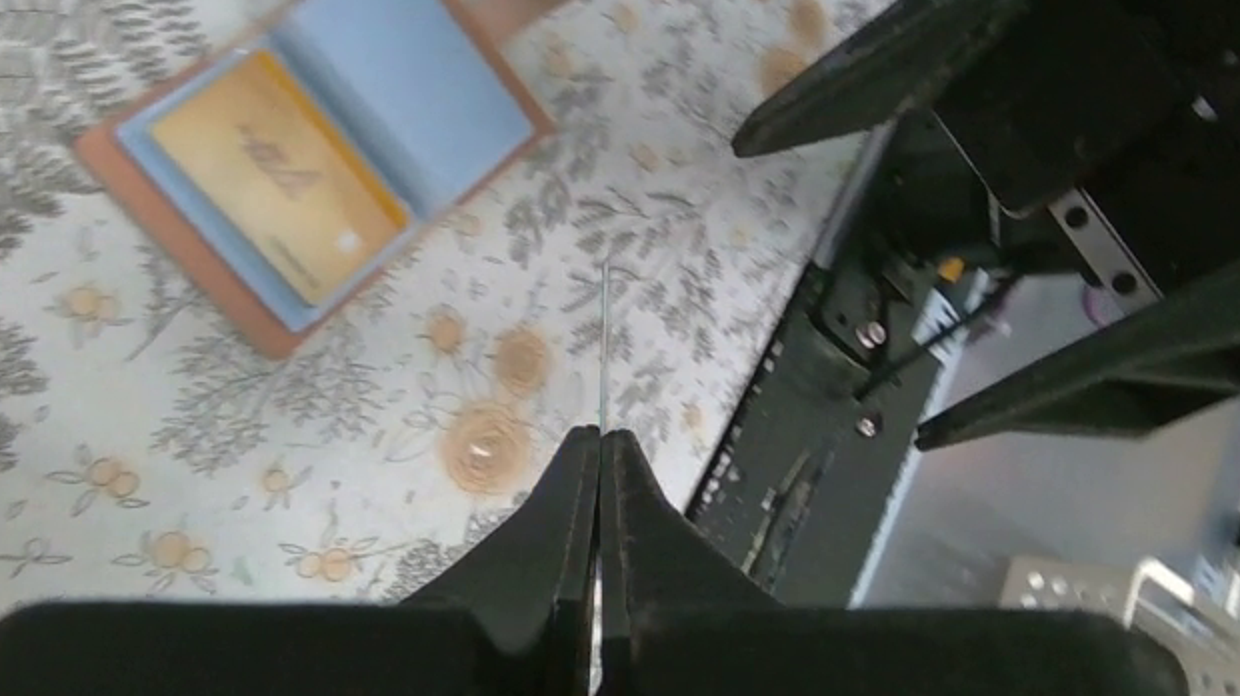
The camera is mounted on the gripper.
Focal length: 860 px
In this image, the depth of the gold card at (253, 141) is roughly 32.0 cm.
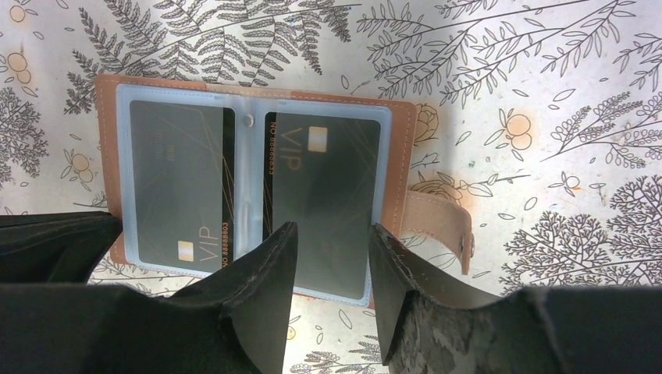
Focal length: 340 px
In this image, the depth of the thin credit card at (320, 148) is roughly 15.2 cm.
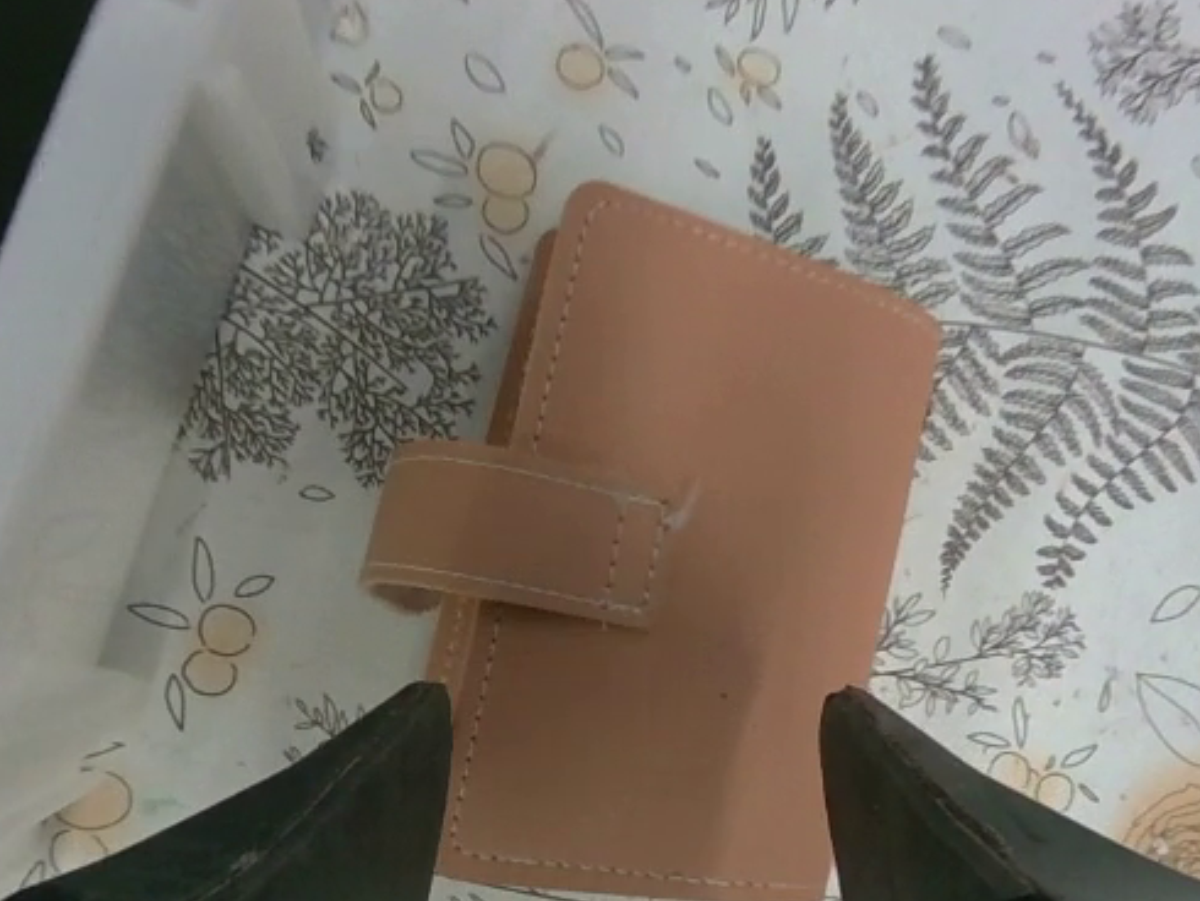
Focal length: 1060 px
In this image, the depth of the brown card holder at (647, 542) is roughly 15.9 cm.
